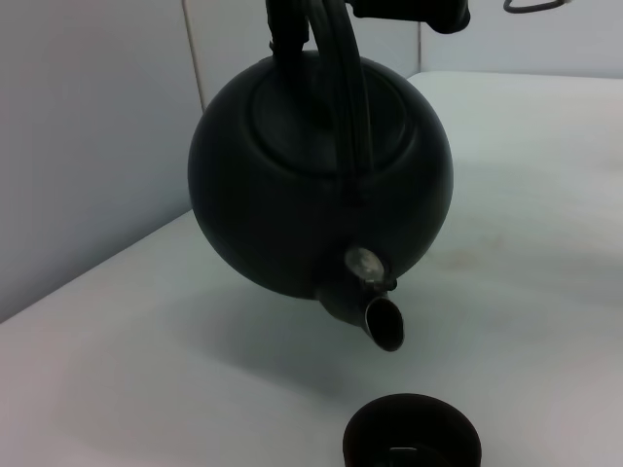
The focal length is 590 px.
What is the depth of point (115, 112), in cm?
42.6
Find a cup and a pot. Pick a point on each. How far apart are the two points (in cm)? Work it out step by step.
Cup: pixel (412, 438), depth ≈ 25.3 cm
Pot: pixel (321, 185), depth ≈ 22.6 cm
Offset in the image plane ≈ 11.2 cm
Depth offset = 25.3 − 22.6 = 2.7 cm
Distance = √(offset in the image plane² + depth offset²) = √(11.2² + 2.7²) = 11.5 cm
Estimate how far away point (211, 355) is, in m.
0.33
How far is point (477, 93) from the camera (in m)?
0.68
